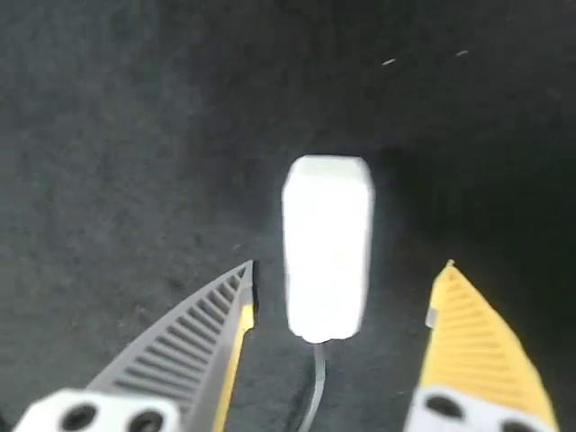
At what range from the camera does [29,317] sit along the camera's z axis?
168 mm

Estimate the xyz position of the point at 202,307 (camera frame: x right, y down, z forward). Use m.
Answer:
(-0.019, 0.025, 0.105)

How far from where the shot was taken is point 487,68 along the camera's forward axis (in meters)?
0.123

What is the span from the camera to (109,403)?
0.072 meters

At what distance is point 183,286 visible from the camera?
0.509 ft

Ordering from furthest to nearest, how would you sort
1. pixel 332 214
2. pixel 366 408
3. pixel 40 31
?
pixel 366 408 → pixel 40 31 → pixel 332 214

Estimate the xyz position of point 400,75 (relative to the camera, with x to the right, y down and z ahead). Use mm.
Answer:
(37, -41, 126)

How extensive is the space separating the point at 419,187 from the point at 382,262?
0.029 meters

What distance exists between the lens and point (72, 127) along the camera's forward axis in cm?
14.3

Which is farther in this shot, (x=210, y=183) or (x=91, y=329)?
(x=91, y=329)

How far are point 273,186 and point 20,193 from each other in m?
0.095

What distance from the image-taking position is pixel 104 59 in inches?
5.30

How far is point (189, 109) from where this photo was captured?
0.446ft

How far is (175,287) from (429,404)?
10.5 cm

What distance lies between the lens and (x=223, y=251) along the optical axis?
0.489 ft

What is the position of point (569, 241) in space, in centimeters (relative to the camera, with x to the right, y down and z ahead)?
(9.5, 1.0, 13.4)

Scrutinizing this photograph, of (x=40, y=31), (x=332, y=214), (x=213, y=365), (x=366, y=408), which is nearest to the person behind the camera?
(x=213, y=365)

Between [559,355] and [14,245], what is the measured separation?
205mm

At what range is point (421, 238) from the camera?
0.139 m

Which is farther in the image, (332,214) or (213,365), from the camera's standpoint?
(332,214)

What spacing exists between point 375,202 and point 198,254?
66 millimetres

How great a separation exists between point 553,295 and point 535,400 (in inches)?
3.03

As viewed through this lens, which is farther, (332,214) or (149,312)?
(149,312)
